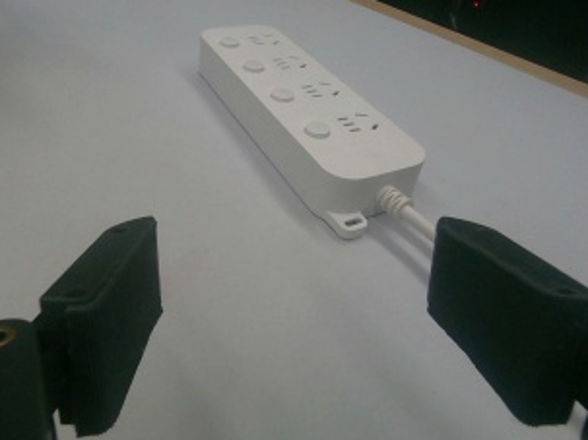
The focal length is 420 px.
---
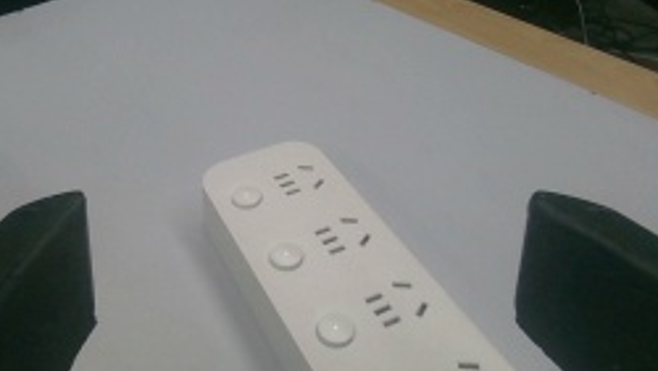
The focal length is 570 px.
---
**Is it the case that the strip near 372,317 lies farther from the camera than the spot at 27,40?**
Nope.

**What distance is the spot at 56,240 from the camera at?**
Around 75 mm.

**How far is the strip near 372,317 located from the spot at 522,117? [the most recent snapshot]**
Around 218 mm.

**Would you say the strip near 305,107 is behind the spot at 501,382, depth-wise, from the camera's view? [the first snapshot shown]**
Yep.

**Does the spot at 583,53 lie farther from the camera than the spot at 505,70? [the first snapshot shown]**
Yep.

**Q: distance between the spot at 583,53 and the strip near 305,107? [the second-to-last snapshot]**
Around 1877 mm.

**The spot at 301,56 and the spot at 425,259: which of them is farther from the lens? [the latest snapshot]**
The spot at 301,56.

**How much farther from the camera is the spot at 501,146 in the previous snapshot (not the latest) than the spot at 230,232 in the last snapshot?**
65 mm.

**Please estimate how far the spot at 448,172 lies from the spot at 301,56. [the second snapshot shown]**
Around 157 mm.

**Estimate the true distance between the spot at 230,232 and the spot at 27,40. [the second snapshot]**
Around 302 mm.

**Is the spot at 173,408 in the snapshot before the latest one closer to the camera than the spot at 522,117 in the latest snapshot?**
Yep.

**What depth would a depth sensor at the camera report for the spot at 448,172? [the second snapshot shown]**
Around 351 mm.

